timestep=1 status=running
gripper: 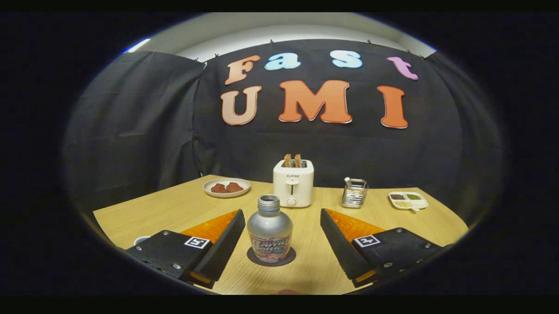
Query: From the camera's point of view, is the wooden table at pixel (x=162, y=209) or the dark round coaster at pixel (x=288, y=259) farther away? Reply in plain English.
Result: The wooden table, I'd say.
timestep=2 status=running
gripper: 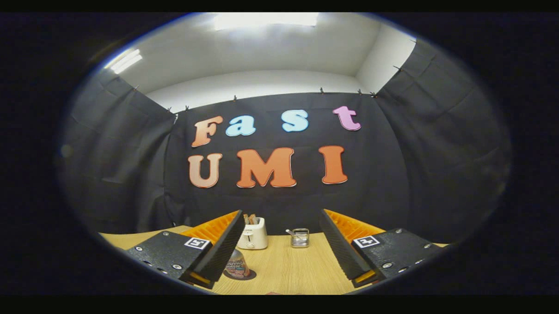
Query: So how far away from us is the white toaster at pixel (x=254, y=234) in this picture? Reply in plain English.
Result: 22in, roughly.
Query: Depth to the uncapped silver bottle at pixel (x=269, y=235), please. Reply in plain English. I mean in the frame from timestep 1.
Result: Depth: 8in.
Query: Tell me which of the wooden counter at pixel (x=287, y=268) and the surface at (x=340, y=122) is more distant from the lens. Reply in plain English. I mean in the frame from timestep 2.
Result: The surface at (x=340, y=122) is more distant.
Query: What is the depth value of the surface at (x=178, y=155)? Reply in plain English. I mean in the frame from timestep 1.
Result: I'd say 32in.
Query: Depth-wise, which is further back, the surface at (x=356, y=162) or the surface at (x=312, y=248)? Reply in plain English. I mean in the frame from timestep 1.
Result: The farther one is the surface at (x=356, y=162).
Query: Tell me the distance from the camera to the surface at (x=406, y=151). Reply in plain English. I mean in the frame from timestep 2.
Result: Its depth is about 32in.
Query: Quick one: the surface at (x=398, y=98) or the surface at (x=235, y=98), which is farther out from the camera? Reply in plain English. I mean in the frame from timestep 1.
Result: I'd go with the surface at (x=235, y=98).
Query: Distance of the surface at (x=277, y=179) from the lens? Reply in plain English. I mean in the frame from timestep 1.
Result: Looks like 19in.
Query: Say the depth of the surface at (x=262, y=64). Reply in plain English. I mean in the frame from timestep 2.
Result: Around 72in.
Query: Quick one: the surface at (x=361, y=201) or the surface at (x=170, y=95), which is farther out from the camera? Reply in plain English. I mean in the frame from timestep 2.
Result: Farther: the surface at (x=170, y=95)
